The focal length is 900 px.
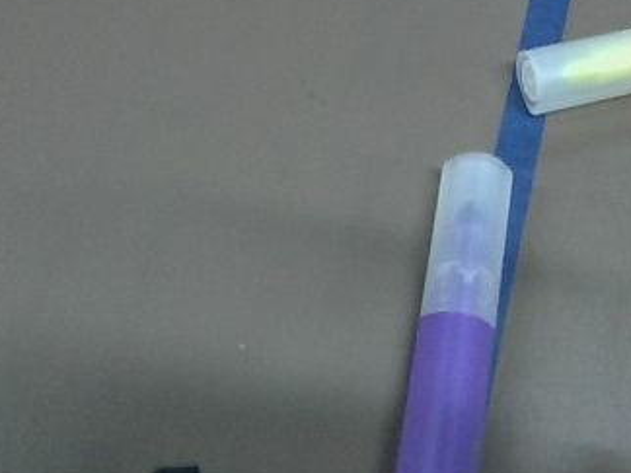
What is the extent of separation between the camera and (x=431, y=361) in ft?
0.59

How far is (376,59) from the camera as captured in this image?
21.4 centimetres

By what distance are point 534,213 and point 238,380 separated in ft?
0.24

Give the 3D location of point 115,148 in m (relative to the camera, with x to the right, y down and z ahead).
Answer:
(-0.045, -0.020, 0.209)

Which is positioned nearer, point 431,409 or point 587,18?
point 431,409

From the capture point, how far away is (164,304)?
19.5cm

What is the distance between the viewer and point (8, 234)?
0.20 m

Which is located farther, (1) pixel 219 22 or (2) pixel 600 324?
(1) pixel 219 22

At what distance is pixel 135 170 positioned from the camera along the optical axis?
20.6 centimetres

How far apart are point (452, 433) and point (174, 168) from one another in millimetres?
85

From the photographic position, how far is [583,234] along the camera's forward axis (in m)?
0.20

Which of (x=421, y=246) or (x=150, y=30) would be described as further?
(x=150, y=30)

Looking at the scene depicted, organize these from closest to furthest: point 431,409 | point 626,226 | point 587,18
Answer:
point 431,409, point 626,226, point 587,18

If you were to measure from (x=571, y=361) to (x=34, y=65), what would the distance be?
140mm

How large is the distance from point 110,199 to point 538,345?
0.322ft

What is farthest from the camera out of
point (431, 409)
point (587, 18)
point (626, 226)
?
point (587, 18)

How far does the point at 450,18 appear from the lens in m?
0.22

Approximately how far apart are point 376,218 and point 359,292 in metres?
0.02

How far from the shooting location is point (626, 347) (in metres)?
0.19

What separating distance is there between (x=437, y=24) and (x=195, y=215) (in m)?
0.07

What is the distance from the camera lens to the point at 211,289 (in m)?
0.20

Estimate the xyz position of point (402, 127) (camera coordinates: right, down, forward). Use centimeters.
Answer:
(2.0, -2.5, 20.8)

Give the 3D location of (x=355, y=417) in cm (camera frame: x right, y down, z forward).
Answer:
(0.8, 3.6, 18.5)
